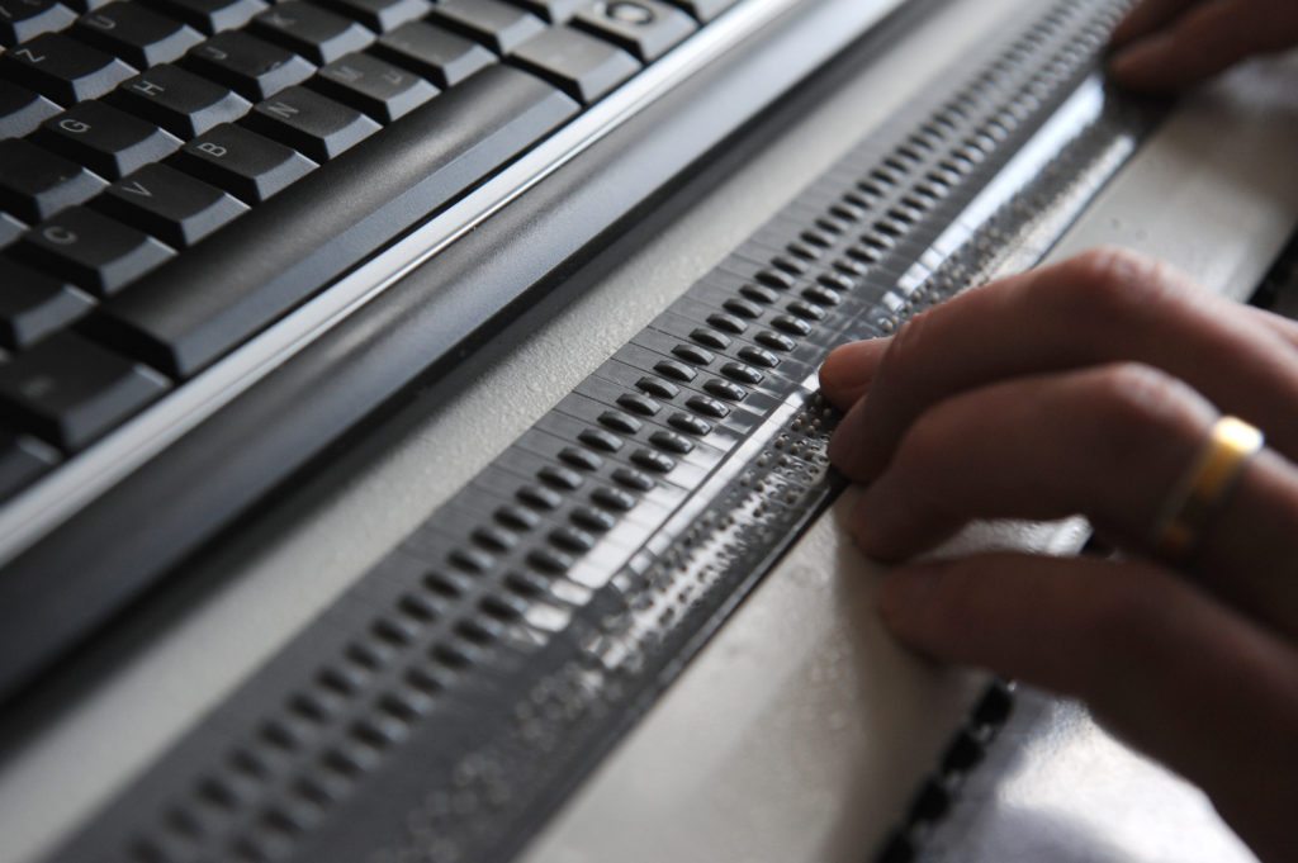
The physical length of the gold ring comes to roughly 2.3 cm.
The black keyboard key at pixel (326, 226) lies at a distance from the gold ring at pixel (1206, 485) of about 14.0 cm.
